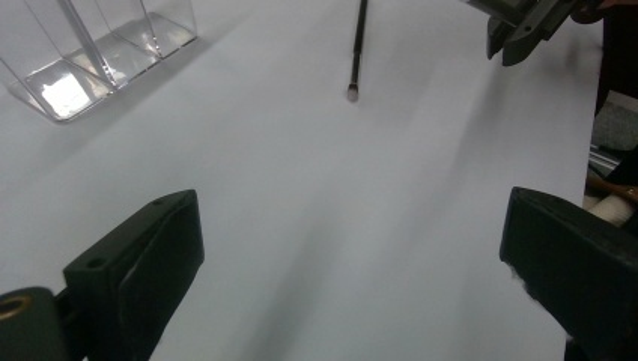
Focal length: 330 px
### Looking at this photo, what's the depth of the spot at (328, 277)?
Around 6.8 inches.

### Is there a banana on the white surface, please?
No, there isn't.

### The organizer seen at (97, 45) and the spot at (369, 63): distance?
Around 7.7 inches.

### Looking at this photo, what's the depth of the spot at (607, 312)?
Around 2.5 inches.

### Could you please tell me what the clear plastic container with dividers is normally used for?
Organizing small items

### Identify the one closer to the camera: the organizer seen at (97, 45) or the spot at (39, 301).
The spot at (39, 301).

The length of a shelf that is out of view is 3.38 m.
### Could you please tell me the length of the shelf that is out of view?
3.38 m

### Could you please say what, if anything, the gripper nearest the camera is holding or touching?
The gripper isn't holding or touching anything.

